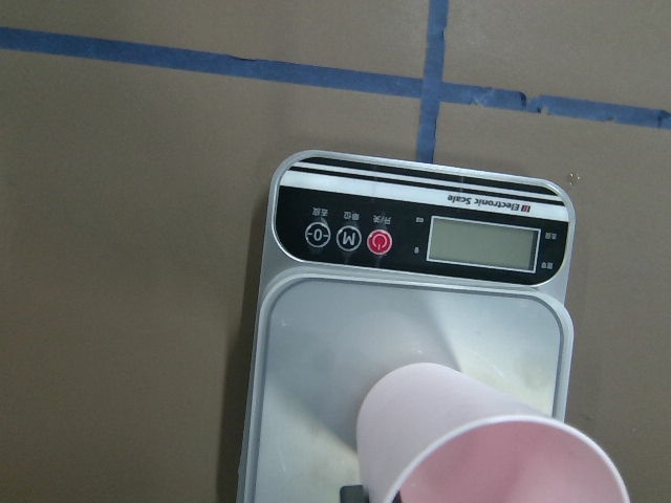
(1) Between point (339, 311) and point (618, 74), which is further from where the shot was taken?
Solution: point (618, 74)
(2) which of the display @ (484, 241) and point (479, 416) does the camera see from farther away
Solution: the display @ (484, 241)
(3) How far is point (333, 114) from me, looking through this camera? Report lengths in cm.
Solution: 24.4 centimetres
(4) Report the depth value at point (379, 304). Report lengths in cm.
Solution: 21.9 centimetres
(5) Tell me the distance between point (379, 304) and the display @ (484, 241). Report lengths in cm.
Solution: 6.1 centimetres
